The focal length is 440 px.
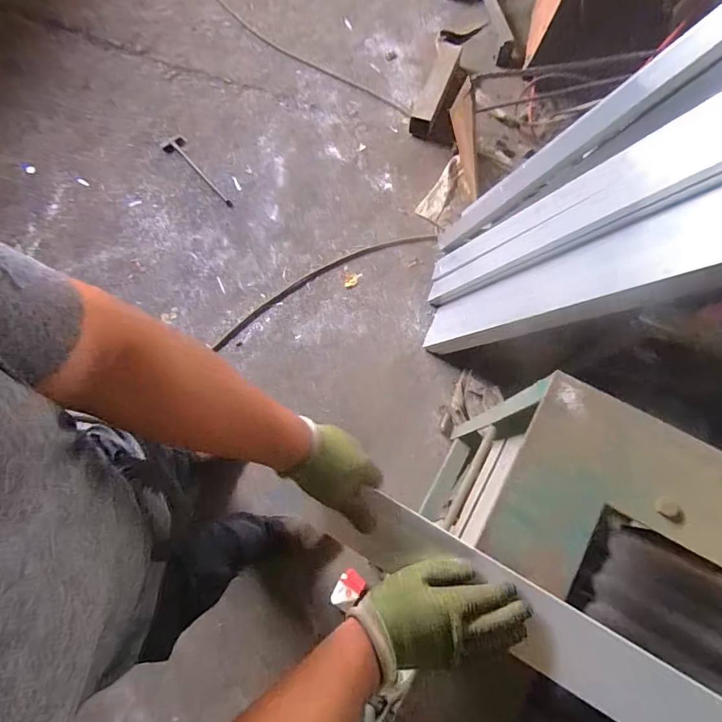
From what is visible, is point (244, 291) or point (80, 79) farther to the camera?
point (80, 79)

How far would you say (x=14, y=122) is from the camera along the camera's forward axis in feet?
5.50

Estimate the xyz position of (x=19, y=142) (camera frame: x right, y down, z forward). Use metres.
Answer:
(-1.268, -0.811, 1.635)

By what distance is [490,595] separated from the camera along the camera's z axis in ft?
1.63

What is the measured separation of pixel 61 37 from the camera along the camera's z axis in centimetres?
171.6

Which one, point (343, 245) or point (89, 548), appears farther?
point (343, 245)

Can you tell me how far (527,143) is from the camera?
1554 millimetres

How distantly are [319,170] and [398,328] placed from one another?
608 mm

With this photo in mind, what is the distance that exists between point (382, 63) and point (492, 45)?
0.40 m

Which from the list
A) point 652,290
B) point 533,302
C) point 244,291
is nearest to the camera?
point 652,290

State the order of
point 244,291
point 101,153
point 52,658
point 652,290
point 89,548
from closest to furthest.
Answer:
1. point 52,658
2. point 89,548
3. point 652,290
4. point 244,291
5. point 101,153

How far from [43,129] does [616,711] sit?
2249 millimetres

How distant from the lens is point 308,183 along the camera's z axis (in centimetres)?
148.9

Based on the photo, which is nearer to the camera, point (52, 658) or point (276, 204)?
point (52, 658)

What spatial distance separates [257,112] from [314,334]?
0.86 metres

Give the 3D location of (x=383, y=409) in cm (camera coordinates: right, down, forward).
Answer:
(6.9, 15.2, 136.6)

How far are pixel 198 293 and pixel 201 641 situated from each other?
1082 mm

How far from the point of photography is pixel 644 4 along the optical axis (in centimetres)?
117.9

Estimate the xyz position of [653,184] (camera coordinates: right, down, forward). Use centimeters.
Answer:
(49.3, -29.8, 74.3)

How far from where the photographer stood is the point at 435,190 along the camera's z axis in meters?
1.50

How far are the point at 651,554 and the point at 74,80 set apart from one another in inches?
88.33

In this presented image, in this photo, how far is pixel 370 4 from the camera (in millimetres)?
1638

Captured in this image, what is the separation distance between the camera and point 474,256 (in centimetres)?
125.0
